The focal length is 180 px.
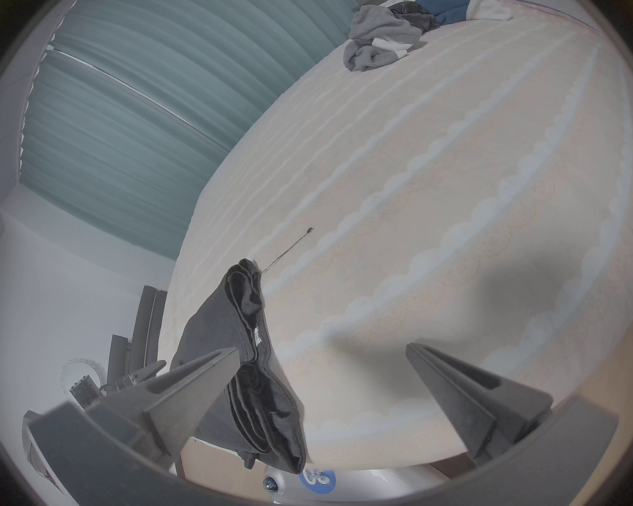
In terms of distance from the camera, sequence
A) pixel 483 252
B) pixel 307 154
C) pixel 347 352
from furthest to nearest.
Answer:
1. pixel 307 154
2. pixel 347 352
3. pixel 483 252

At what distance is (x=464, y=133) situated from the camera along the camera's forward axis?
118 mm

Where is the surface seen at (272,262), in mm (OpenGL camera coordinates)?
(-54, -12, -224)

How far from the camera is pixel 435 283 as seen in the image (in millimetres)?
101

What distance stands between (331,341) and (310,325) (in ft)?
0.083

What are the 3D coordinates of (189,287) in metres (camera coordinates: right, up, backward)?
(-0.361, -0.095, -0.453)

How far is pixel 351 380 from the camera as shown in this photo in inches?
4.25

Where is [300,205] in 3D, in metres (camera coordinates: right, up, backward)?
(-0.020, 0.060, -0.232)

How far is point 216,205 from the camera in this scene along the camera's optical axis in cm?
58.2

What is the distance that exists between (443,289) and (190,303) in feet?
1.658

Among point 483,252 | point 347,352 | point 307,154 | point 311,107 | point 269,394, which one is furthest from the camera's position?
point 311,107

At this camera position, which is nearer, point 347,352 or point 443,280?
point 443,280

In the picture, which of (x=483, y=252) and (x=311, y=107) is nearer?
(x=483, y=252)

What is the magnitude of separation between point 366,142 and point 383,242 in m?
0.137

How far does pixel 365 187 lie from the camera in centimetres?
17.1

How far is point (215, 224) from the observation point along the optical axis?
486 millimetres

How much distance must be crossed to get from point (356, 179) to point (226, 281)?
0.199 m

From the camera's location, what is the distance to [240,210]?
1.262 ft

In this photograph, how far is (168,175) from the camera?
1.329 metres

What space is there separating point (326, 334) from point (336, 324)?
0.012 metres

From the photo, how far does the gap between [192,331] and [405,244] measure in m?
0.327

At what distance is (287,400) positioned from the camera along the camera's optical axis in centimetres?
12.8

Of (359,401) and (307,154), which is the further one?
(307,154)
